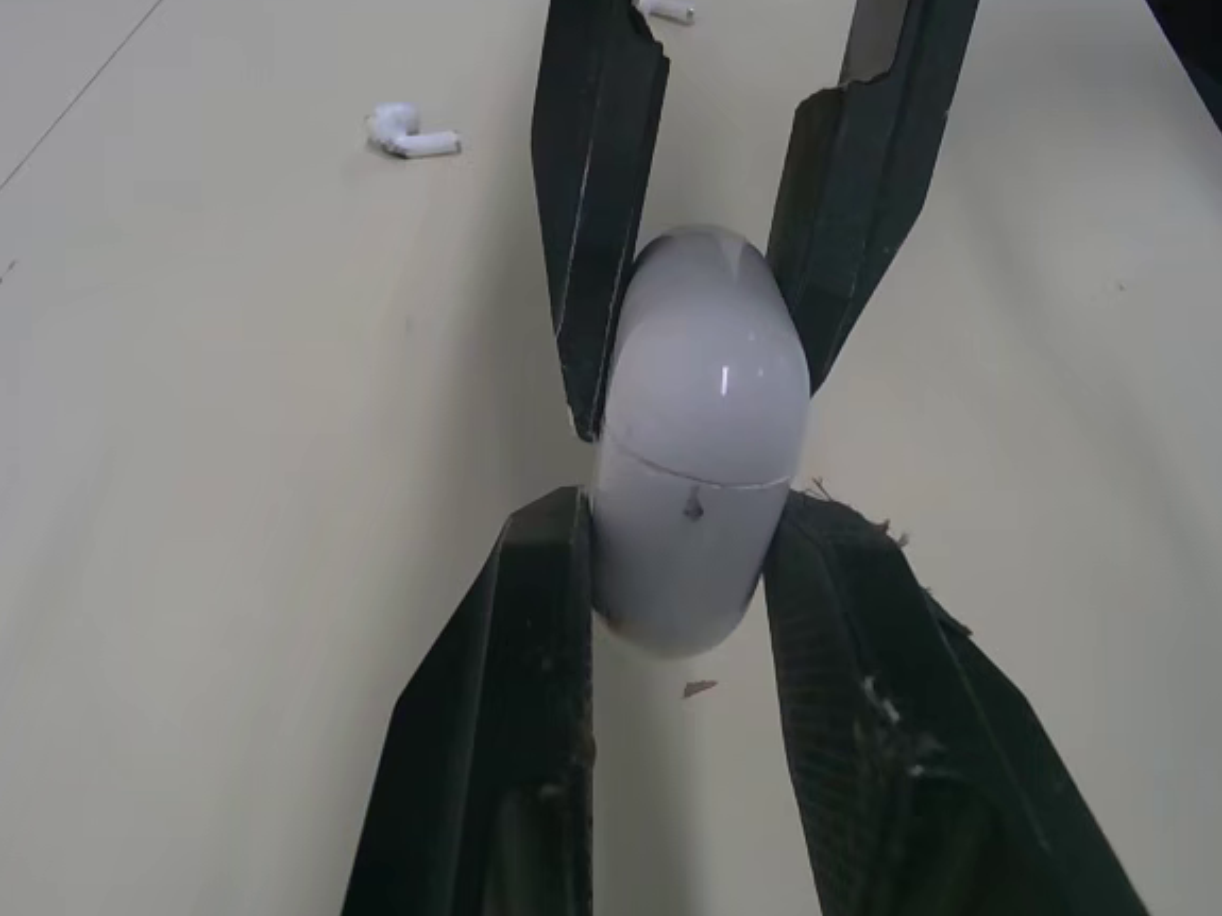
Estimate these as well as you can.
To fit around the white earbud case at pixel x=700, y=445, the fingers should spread 0.8 inches.
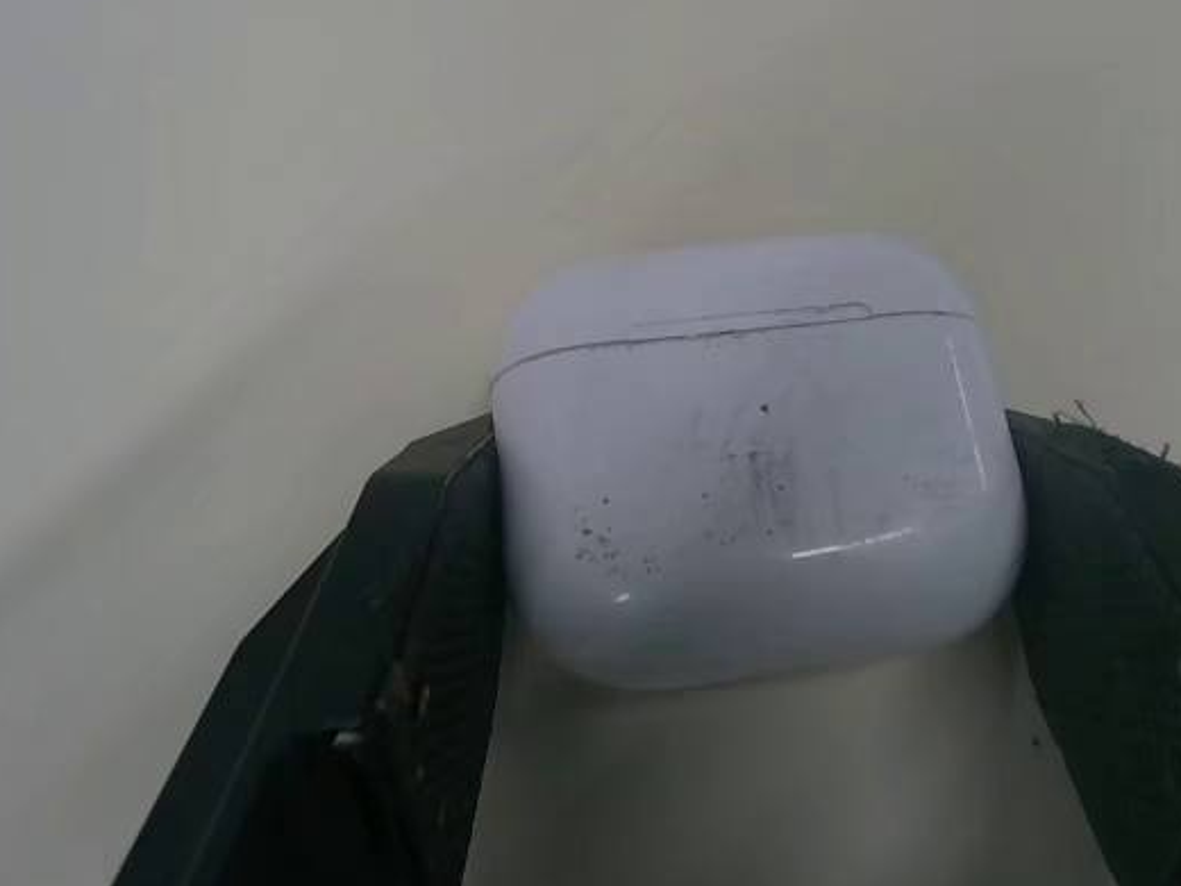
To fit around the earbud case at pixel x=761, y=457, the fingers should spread 1.9 inches.
